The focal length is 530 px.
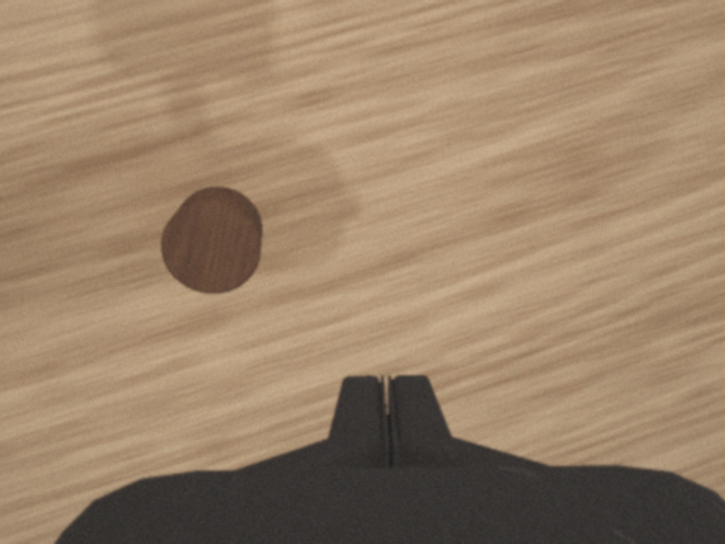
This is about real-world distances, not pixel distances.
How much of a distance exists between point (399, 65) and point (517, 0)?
0.060 metres

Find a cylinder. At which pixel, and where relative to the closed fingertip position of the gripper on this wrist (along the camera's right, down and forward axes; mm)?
(213,241), offset (-65, -40, 103)

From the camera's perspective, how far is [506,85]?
0.248m

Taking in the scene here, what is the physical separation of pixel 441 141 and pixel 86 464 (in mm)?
244

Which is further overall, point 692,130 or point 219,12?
point 692,130

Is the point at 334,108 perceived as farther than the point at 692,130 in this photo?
No

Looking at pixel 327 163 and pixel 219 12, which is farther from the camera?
pixel 327 163

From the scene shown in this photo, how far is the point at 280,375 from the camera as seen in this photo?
0.279 m

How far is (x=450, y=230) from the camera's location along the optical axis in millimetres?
267

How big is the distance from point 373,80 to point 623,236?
15.8 cm

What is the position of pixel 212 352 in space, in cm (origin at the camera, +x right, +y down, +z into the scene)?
(-7.6, 4.1, 26.8)

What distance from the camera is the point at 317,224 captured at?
0.255 meters

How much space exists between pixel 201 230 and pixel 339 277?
78 mm

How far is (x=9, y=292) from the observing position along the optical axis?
0.243 m

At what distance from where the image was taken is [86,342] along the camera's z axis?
25.7 cm

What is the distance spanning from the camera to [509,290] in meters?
0.284

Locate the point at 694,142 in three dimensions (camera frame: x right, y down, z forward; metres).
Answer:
(0.172, -0.067, 0.272)

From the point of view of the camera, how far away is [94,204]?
0.237 meters
